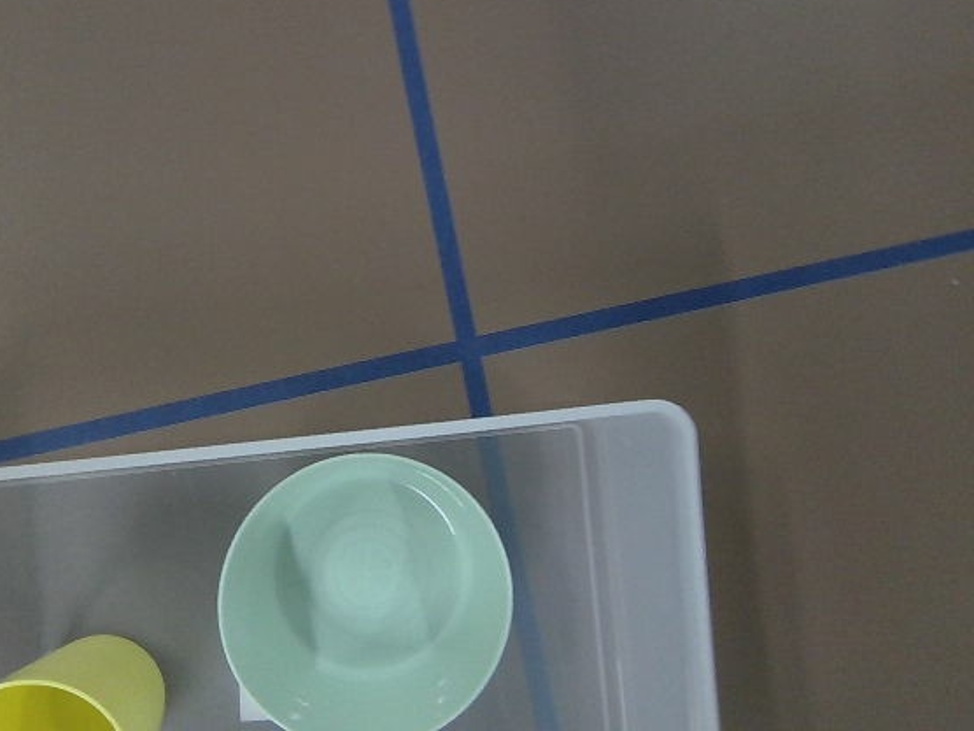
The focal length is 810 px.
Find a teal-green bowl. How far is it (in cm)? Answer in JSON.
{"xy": [363, 591], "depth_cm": 37.5}
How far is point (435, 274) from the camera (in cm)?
38.5
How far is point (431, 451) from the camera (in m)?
0.38
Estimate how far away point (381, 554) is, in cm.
37.6
